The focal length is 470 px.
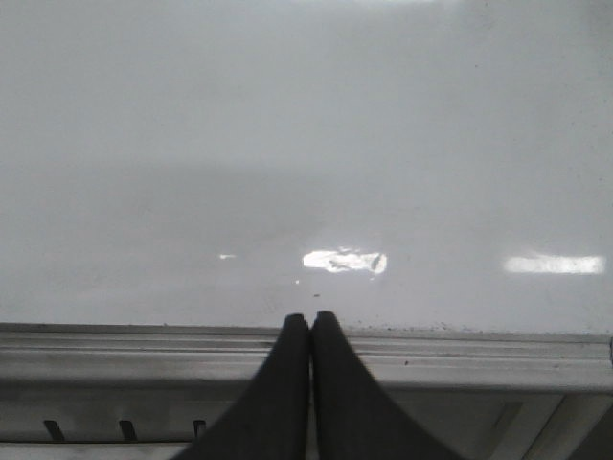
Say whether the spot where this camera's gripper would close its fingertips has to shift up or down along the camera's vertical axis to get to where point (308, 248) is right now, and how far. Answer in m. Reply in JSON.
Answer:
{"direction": "up", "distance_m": 0.021}

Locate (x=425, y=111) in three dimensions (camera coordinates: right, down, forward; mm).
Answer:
(44, -41, 178)

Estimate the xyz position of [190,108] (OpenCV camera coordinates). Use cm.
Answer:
(-4.3, -4.0, 17.0)

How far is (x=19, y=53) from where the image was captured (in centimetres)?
16.4

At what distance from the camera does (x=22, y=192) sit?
0.163 metres

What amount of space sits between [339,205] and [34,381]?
117mm

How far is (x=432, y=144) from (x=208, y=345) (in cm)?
11.0

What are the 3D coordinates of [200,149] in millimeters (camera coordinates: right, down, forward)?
(-40, -26, 169)

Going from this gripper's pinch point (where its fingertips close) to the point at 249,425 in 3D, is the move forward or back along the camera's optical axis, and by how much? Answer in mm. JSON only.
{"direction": "back", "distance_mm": 48}

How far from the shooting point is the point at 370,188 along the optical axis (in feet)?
0.572

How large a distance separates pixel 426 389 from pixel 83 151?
145mm

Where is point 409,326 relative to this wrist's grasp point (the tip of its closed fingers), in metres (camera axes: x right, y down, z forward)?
(0.035, 0.007, 0.054)

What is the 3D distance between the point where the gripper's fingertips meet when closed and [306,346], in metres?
0.024

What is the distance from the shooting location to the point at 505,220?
0.177m

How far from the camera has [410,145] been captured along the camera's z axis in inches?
6.96

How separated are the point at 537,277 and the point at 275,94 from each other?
4.69 inches

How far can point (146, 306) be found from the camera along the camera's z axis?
16.4 centimetres

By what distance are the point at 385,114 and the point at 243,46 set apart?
5.8 cm

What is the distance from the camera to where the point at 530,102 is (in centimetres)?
18.2

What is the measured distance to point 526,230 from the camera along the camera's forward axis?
0.178 m

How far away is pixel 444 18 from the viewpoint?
0.181 m
